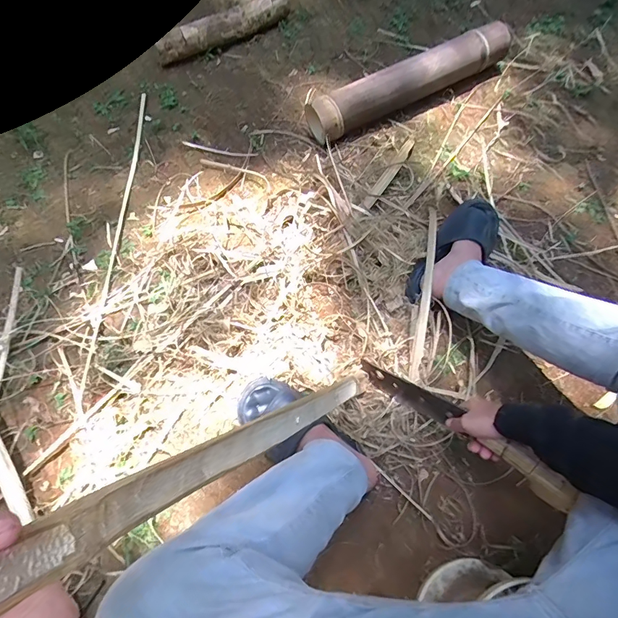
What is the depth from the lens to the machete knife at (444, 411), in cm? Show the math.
Opposite edges: (362, 359), (574, 502)
Physical span parallel to the image plane ≈ 41.6 cm
Apparent span = sqrt((574 - 362)^2 + (502 - 359)^2) = 256 px
Focal length ≈ 410 px
Depth = focal length * physical span / apparent span = 410 * 41.6 / 256 = 66.6 cm
